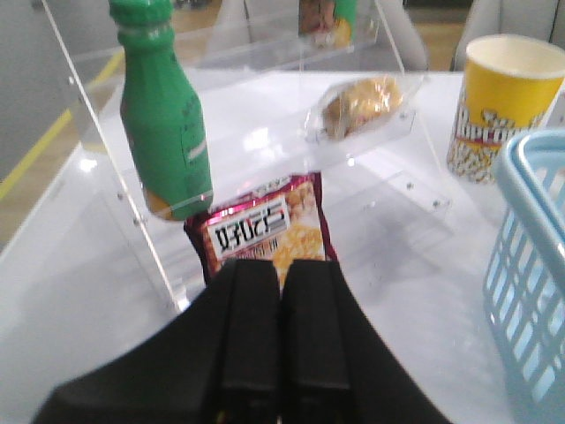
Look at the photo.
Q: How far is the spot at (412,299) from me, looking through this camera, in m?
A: 0.465 meters
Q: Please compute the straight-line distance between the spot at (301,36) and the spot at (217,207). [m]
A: 0.241 meters
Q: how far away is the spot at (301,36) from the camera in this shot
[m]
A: 0.509 meters
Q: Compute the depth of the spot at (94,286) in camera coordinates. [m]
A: 0.480 meters
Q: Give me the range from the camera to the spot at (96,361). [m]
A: 0.413 meters
